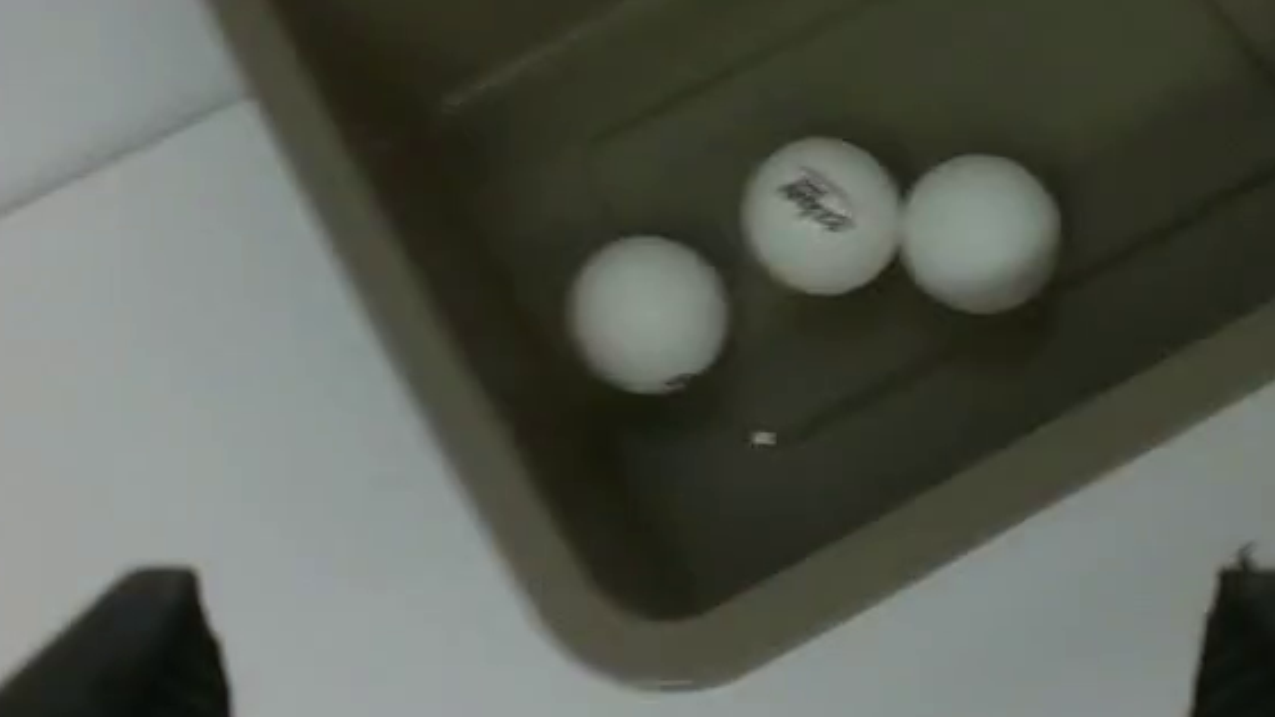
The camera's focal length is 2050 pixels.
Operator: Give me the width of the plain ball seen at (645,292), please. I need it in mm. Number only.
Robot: 41
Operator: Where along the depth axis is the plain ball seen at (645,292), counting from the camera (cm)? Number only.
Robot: 52.1
